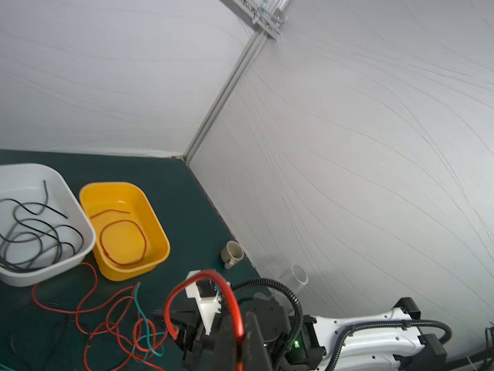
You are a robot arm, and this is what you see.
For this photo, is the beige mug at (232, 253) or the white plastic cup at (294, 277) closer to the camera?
the white plastic cup
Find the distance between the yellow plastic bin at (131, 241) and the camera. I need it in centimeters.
62.1 cm
